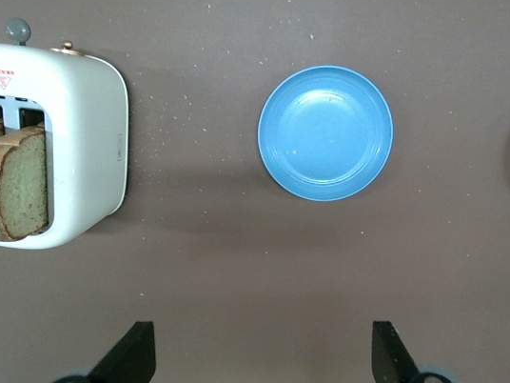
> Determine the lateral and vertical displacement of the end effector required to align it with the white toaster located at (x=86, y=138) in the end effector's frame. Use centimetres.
In the gripper frame, pointing the fingers straight at the white toaster located at (x=86, y=138) calls for a shift of 21.8 cm left and 9.7 cm up.
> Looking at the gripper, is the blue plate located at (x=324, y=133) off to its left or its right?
My answer: right.
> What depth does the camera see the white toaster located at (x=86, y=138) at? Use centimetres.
I'd estimate 41.3 cm.
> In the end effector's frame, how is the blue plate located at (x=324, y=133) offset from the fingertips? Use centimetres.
The TCP reaches the blue plate located at (x=324, y=133) after a tool-frame translation of 6.5 cm right, 11.0 cm up and 40.5 cm forward.
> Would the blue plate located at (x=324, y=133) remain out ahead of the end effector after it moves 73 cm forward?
no
